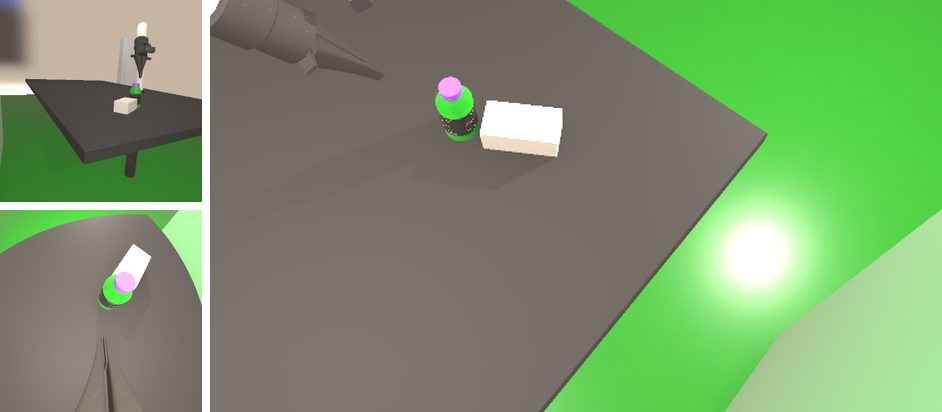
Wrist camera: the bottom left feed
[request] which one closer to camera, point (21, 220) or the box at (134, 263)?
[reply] box at (134, 263)
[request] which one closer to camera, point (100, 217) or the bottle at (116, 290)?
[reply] bottle at (116, 290)
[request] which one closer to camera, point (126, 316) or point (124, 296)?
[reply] point (124, 296)
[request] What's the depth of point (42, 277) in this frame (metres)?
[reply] 0.231
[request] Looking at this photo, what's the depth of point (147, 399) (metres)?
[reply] 0.237
